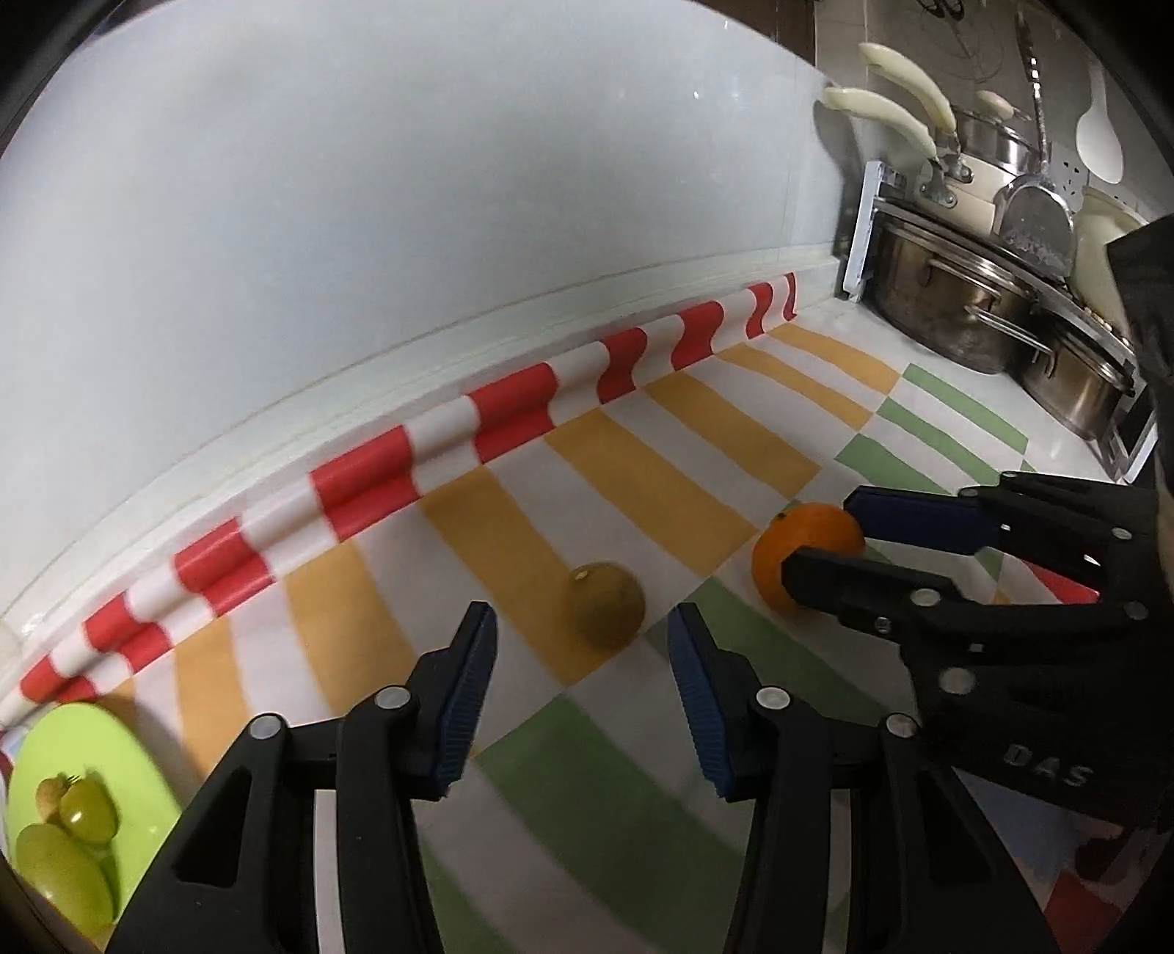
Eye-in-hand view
The dull brown-green kiwi: how wide in millimetres? Number only. 25
How far off is the dull brown-green kiwi from whoever took this picture in millimetres? Number only. 136
